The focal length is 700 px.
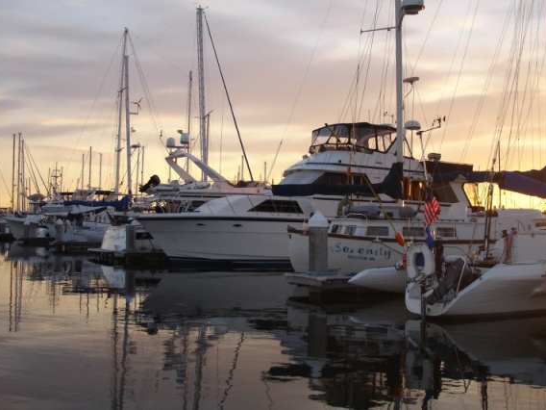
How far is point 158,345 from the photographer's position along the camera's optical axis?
38.6 feet

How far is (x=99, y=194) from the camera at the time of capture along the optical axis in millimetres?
64415

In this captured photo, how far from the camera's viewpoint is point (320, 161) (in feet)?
100

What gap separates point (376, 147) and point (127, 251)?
12.3 metres

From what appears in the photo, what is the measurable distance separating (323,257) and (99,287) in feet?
23.5

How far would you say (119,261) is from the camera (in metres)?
32.6

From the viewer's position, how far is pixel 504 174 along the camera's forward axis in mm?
19618

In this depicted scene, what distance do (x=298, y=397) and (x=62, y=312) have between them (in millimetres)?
8761

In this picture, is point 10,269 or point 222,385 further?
point 10,269

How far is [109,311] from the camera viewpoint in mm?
16151

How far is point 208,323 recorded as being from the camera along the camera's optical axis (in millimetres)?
14295

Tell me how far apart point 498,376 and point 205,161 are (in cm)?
3078

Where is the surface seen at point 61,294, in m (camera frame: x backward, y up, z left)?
(-19.59, -2.49, 5.93)

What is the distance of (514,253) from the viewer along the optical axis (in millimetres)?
16883

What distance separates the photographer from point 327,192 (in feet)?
89.7

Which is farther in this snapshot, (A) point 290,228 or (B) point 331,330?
(A) point 290,228

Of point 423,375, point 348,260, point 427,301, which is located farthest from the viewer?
point 348,260

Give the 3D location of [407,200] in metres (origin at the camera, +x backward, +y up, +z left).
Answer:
(-29.49, 0.18, -5.65)

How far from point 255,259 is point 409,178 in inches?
286

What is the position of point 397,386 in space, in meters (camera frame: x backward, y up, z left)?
(-9.40, -2.43, -1.67)

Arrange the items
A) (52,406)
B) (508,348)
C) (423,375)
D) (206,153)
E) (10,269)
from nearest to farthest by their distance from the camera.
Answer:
1. (52,406)
2. (423,375)
3. (508,348)
4. (10,269)
5. (206,153)

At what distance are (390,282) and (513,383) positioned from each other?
8.77 metres

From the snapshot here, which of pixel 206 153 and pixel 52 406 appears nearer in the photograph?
pixel 52 406
